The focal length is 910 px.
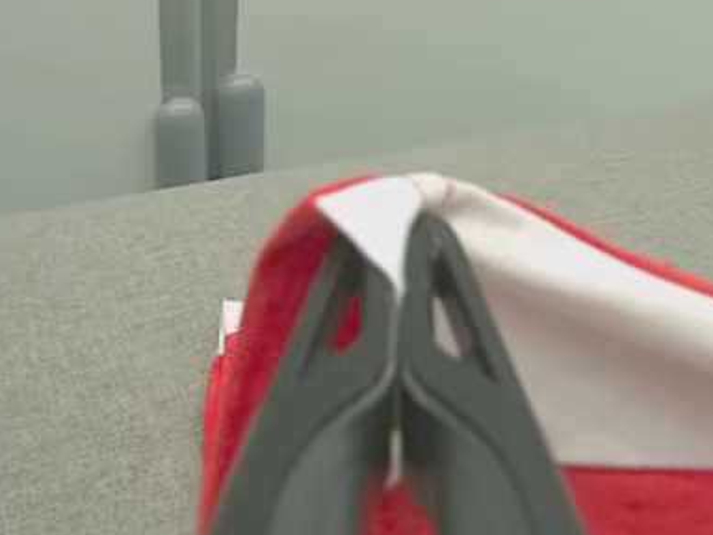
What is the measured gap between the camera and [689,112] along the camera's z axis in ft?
1.610

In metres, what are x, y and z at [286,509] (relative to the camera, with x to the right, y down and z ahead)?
(-0.005, 0.017, 0.066)

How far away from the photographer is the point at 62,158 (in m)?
0.649

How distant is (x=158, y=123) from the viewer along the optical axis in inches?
26.01

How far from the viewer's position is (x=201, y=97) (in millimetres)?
682

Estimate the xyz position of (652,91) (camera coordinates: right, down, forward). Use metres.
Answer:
(0.309, -0.184, 0.928)

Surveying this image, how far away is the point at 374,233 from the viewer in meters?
0.090

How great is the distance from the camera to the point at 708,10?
89.5 centimetres

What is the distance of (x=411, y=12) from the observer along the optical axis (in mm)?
729

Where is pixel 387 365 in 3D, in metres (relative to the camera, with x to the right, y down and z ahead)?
(0.003, 0.008, 0.077)

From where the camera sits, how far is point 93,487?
0.249m

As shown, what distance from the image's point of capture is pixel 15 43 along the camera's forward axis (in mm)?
581

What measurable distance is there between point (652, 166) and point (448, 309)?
36.8 cm
